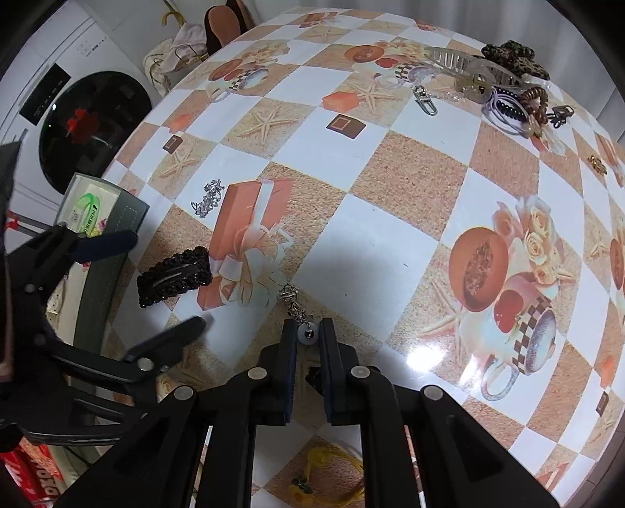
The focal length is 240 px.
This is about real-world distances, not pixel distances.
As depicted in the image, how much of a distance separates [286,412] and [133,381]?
72 mm

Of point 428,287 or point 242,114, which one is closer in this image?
point 428,287

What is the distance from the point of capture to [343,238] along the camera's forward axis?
14.0cm

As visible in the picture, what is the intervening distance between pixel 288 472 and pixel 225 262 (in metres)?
0.15

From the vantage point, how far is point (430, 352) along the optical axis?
113 mm

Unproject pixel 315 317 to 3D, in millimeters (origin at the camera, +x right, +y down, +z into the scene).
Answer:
(5, 28, 133)

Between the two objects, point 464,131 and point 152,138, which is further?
point 152,138

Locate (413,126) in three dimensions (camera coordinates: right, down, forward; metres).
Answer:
(0.081, -0.106, 0.147)

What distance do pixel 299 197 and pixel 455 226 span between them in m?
0.10

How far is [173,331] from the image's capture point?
0.11 meters

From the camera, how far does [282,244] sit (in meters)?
0.15

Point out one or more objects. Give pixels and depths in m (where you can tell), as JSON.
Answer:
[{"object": "clasp", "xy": [424, 100], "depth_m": 0.150}, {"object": "silver pearl earring", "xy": [307, 333], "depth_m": 0.123}, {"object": "washing machine", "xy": [78, 117]}]

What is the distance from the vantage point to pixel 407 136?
14.6 cm

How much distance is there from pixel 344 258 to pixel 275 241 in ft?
0.15

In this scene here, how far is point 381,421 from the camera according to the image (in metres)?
0.06

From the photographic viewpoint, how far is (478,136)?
13.3 cm

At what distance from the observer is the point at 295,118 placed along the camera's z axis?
0.17m

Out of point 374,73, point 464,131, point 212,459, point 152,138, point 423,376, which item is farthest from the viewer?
point 152,138
